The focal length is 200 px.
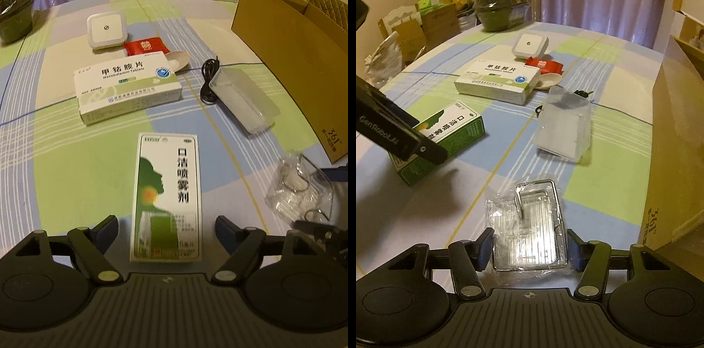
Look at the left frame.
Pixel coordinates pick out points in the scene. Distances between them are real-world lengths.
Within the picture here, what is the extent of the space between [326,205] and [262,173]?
0.099 meters

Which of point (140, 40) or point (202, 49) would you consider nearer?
point (140, 40)

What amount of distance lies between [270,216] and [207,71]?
20.7cm

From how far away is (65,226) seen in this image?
0.556ft

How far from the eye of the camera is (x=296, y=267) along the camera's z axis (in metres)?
0.058

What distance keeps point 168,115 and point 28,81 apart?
0.791 ft

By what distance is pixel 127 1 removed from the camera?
357 mm

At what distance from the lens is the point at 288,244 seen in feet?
0.253

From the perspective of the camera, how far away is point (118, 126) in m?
0.217

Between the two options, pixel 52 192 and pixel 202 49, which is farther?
pixel 202 49

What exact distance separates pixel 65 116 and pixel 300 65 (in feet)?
1.110

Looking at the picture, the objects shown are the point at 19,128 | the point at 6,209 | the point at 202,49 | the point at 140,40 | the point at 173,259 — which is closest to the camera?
the point at 173,259

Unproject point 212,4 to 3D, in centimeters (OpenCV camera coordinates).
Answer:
(10.7, -45.3, 38.6)

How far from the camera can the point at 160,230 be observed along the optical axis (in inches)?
5.70

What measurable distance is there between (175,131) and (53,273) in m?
0.192

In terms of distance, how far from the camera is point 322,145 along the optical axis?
24.1 centimetres

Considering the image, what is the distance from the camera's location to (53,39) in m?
0.279

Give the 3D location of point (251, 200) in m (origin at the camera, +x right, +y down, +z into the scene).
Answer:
(0.082, 0.028, 0.199)

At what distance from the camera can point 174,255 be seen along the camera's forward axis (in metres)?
0.140

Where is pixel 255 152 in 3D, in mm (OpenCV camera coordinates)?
(96, -24, 222)

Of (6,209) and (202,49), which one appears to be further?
(202,49)

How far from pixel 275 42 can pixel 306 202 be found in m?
0.255

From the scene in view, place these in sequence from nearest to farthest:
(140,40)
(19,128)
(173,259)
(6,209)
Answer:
(173,259) → (6,209) → (19,128) → (140,40)
